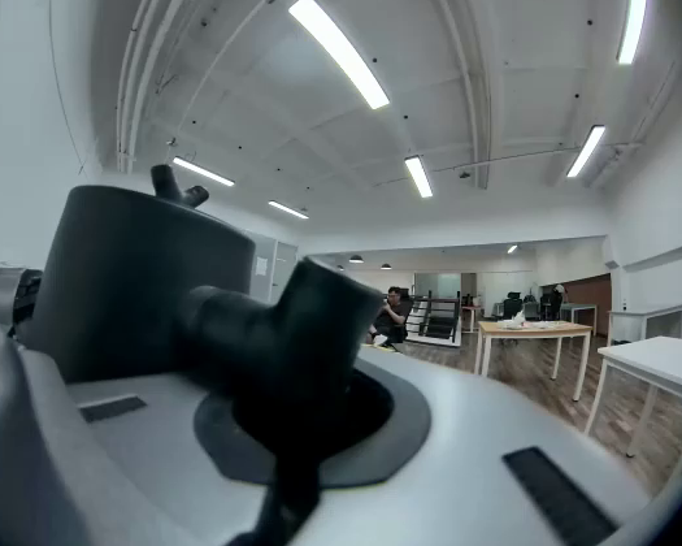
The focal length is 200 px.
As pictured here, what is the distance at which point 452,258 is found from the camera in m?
6.566

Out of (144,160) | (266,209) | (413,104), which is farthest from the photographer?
(266,209)

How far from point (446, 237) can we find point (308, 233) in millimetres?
4259

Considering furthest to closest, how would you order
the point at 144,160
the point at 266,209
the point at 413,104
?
the point at 266,209 > the point at 144,160 > the point at 413,104

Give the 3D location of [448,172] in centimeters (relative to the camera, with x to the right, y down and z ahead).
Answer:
(235.4, -205.3, 361.9)

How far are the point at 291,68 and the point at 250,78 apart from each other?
2.145 feet

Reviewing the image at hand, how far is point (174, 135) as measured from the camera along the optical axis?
8.222 ft

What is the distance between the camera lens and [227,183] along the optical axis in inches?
126.20

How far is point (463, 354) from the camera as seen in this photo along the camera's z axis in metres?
3.377

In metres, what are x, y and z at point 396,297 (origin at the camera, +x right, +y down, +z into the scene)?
(0.848, 0.371, 2.982)

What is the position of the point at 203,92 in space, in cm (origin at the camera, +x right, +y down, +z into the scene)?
(-209.7, -276.5, 181.7)

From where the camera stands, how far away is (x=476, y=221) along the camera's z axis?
3.870m

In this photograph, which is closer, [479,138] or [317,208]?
[479,138]

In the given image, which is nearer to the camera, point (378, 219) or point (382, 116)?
point (382, 116)

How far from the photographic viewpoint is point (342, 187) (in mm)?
4938

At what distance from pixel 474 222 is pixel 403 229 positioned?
1.681m

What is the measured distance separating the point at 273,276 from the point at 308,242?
5.450 ft

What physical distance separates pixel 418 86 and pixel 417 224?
312.9 cm

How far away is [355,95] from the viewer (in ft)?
7.048

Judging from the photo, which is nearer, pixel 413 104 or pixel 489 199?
pixel 413 104

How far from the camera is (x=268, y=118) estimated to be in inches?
102.33

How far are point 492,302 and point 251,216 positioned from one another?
8.124 metres

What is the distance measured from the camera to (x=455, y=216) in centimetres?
413.0
